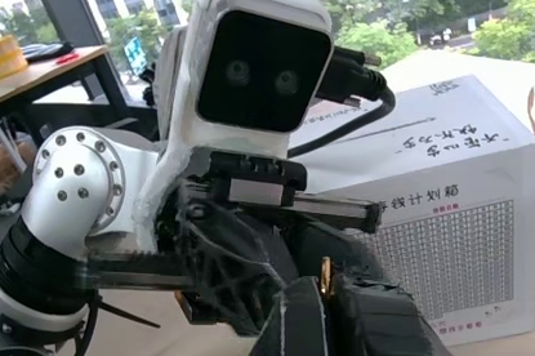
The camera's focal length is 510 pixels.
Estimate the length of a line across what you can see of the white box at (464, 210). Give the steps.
Actual size ≈ 16.9 cm
Opposite edges: (382, 120), (534, 288)
Apparent size = √((534 - 382)² + (288 - 120)²) = 227 px
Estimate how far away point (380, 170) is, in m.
0.35
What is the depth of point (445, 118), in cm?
37.0
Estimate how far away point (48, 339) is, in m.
0.31
